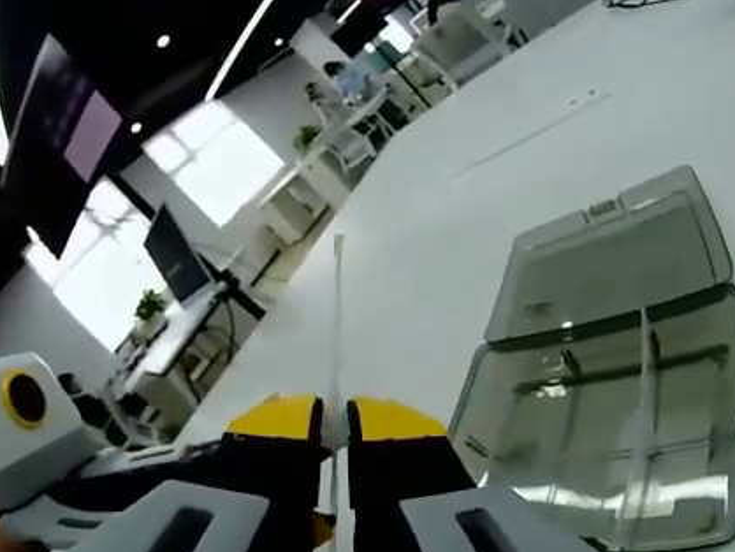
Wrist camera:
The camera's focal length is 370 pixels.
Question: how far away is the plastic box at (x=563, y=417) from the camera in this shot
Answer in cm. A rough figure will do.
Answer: 19 centimetres

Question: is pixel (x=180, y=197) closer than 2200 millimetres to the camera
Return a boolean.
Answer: false

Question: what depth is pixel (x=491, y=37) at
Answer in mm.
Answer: 1656 millimetres

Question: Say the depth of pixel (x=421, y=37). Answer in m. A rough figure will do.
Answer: 1.85 metres

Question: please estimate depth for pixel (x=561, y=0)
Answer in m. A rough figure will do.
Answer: 0.73 metres

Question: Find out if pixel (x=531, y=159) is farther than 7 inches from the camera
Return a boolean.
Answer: true

